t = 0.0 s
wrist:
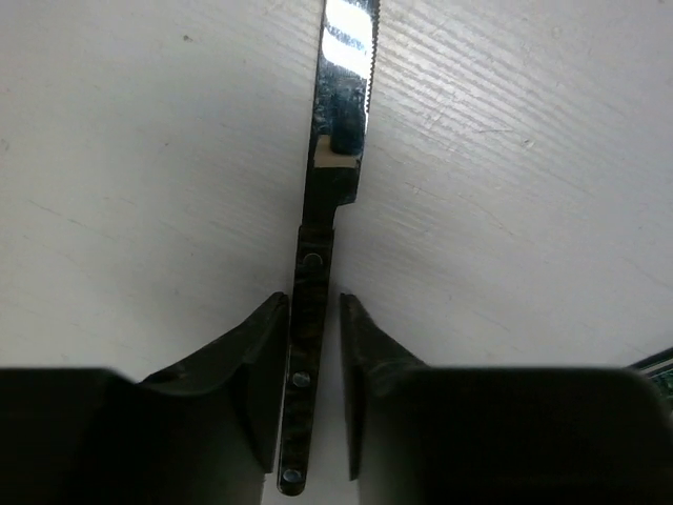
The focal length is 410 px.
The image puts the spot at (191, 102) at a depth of 132 mm.
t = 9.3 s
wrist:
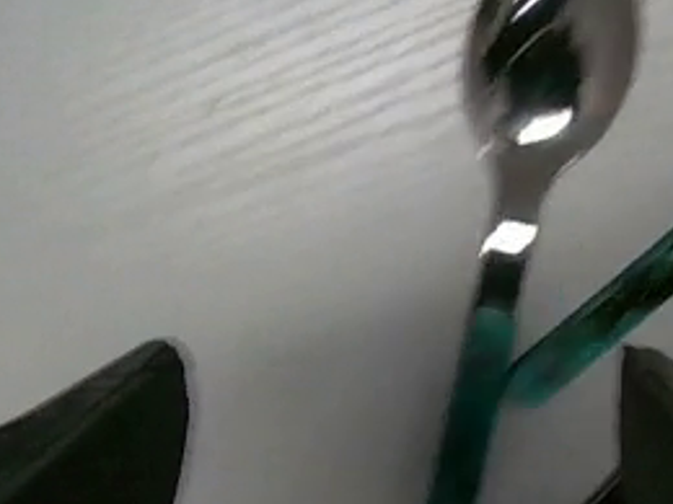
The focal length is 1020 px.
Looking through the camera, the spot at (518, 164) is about 256 mm away.
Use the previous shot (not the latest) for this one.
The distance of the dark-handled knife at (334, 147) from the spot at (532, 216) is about 70 mm.
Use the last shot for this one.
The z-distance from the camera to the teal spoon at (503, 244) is 260 mm.
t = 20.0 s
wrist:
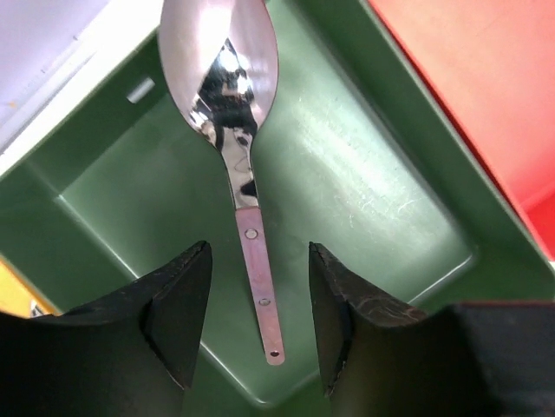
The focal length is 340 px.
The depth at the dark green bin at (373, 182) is 197 mm.
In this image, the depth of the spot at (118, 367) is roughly 62 mm.
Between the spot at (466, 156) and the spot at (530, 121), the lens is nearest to the spot at (466, 156).
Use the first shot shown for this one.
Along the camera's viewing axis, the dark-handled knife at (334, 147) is 132 mm out.
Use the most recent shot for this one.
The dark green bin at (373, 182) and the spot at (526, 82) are 98 mm apart.
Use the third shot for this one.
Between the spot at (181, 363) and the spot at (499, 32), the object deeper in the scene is the spot at (499, 32).
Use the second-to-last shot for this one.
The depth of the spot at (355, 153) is 263 mm.
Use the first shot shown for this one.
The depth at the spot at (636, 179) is 132 mm.
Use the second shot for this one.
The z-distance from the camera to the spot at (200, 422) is 273 mm.
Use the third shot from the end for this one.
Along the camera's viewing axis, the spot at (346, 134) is 131 mm out.
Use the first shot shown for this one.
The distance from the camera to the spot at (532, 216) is 137 mm.
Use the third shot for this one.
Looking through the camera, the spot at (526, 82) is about 185 mm away.
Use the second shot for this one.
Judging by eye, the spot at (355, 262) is 265 mm from the camera.
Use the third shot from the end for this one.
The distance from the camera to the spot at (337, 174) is 135 mm.
